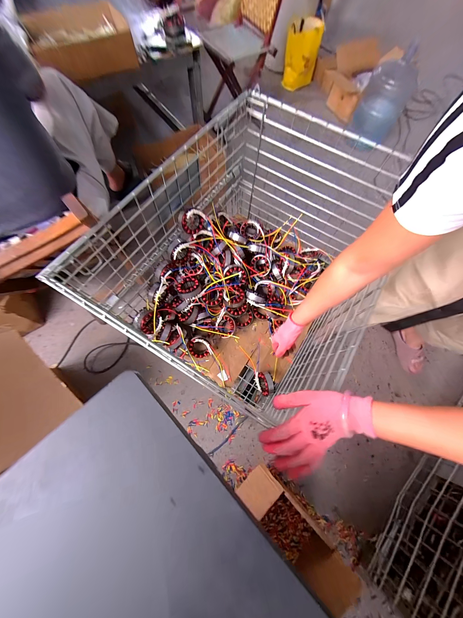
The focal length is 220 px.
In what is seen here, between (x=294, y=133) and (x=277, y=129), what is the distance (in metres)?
0.059

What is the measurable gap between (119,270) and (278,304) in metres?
0.584

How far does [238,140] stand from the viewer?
0.761 meters

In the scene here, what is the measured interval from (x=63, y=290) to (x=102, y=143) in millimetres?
713

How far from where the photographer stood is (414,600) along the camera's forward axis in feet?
1.832

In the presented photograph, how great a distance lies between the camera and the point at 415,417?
0.291m

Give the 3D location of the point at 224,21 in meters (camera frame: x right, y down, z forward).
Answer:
(-0.049, -2.042, 1.539)

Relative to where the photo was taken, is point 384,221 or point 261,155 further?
point 261,155

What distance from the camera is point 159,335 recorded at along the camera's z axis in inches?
30.88

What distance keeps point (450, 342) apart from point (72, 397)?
1075 millimetres

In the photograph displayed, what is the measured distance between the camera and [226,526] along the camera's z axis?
184mm

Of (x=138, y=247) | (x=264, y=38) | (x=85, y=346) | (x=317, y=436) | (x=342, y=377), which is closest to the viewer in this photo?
(x=317, y=436)

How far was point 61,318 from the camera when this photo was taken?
1.022 meters

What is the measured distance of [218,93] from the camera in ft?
4.443

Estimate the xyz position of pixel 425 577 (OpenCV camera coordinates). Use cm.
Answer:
(51.3, 70.7, 57.1)

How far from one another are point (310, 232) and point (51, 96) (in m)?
0.964

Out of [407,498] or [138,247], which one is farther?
[407,498]

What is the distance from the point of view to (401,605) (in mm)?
568

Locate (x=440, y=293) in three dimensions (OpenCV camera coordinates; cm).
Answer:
(45.0, -3.3, 46.6)

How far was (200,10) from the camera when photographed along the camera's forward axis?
165.5 cm

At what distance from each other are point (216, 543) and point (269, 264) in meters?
0.839

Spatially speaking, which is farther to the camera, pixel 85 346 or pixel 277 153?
pixel 85 346

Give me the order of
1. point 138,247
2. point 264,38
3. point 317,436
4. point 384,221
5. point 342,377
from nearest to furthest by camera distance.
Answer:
point 384,221, point 317,436, point 342,377, point 138,247, point 264,38
